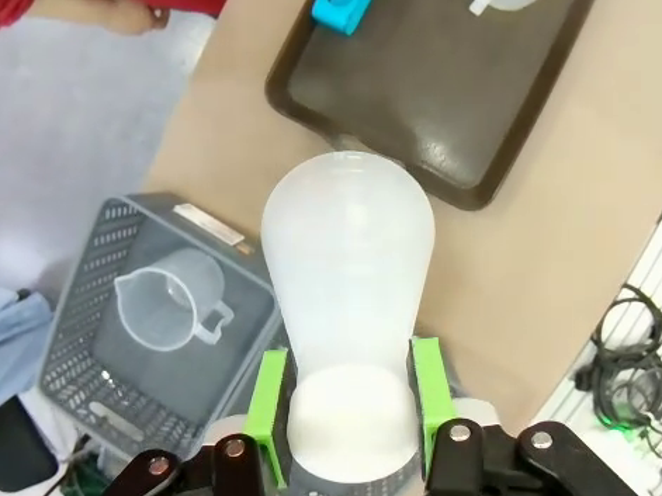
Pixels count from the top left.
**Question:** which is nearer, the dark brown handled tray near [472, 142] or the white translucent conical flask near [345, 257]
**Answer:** The white translucent conical flask.

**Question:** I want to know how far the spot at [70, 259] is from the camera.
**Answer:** About 1679 millimeters.

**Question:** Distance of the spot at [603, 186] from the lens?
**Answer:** About 559 millimeters.

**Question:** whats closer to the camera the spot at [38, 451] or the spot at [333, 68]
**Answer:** The spot at [333, 68].

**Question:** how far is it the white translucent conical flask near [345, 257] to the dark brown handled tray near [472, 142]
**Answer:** About 438 millimeters.

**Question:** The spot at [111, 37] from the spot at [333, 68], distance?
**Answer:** About 1266 millimeters.

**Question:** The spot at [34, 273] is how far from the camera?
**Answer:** About 1715 millimeters.

